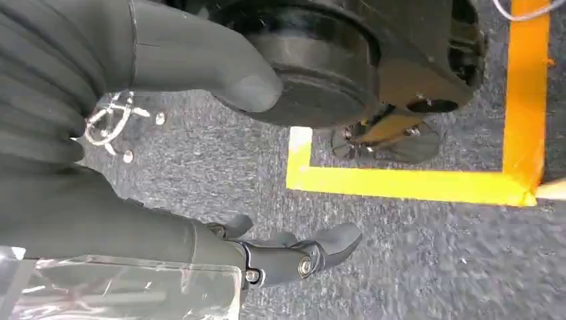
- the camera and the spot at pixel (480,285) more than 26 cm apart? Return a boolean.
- True
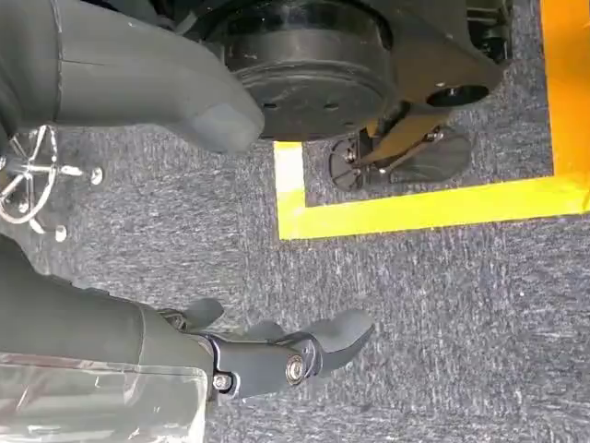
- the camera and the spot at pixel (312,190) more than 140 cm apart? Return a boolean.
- False
